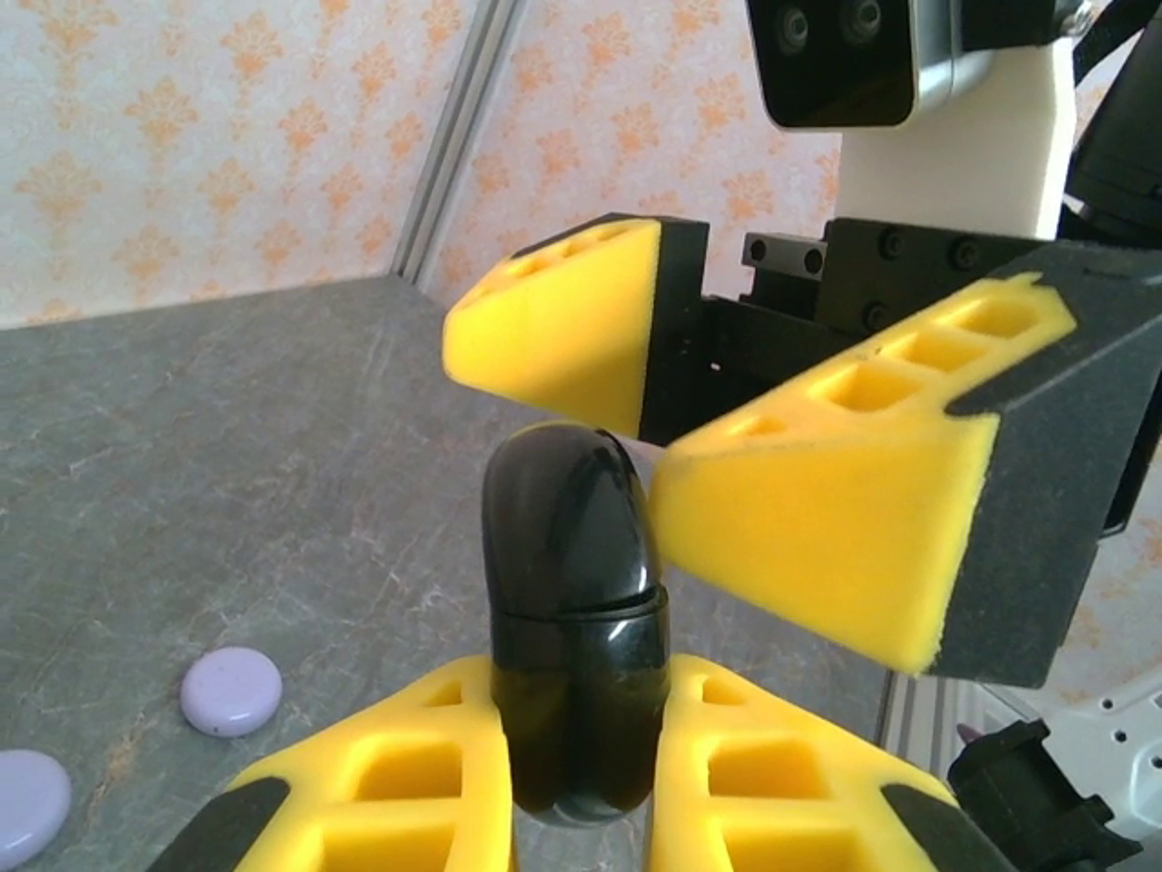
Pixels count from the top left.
the glossy black case located at (567,547) physical width: 0.019 meters
object length the glossy black case located at (567,547): 0.044 meters
